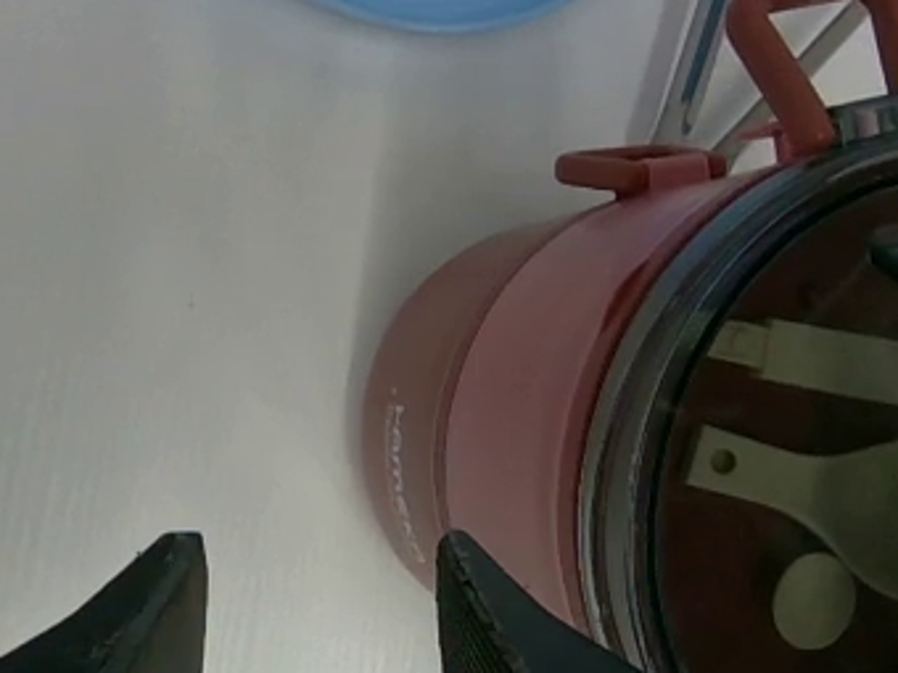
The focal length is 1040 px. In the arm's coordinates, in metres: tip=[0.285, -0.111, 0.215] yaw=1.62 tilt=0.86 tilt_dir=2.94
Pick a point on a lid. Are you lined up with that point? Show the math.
Lid: at (841, 428)
Where the gripper would land if it went straight down: (156, 458)
Gap right in the image ≈ 0.121 m
Gap up in the image ≈ 0.014 m
Image right, in the arm's axes = (cos(yaw), sin(yaw)) = (cos(1.62), sin(1.62)) = (-0.049, 0.999)
Image up, in the arm's axes = (-sin(yaw), cos(yaw)) = (-0.999, -0.049)
Move = gap right * image right + gap up * image up = 0.121 * (-0.049, 0.999) + 0.014 * (-0.999, -0.049) = (-0.020, 0.120) m
Target = tip + move = (0.285, -0.111) + (-0.020, 0.120) = (0.265, 0.009) m
Distance to move = sqrt((-0.020)^2 + 0.120^2) = 0.122 m
Lined up (within 0.02 m)? 0.122 >= 0.02, so no
